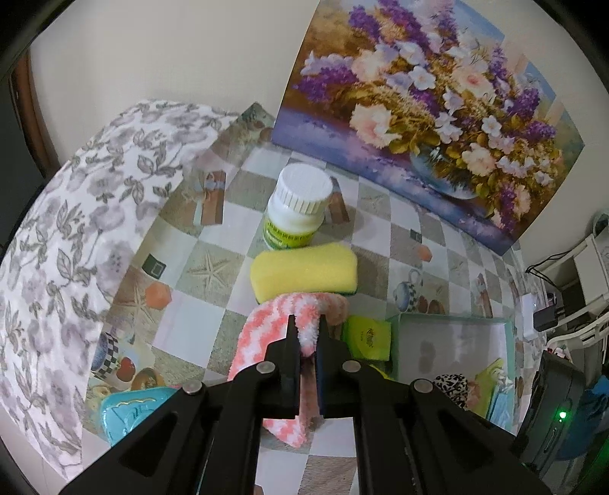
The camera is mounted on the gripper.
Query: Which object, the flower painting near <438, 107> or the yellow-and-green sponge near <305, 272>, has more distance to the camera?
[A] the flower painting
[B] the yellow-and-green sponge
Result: A
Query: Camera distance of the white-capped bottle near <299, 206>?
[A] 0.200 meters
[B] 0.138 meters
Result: A
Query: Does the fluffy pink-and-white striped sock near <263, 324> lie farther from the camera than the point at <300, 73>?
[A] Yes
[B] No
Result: B
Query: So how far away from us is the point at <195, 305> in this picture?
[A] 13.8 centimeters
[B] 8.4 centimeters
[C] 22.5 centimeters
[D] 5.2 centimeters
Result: C
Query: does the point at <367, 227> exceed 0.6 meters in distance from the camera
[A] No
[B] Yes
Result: A
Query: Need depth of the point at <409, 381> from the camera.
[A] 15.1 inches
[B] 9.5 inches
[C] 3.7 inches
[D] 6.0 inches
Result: B
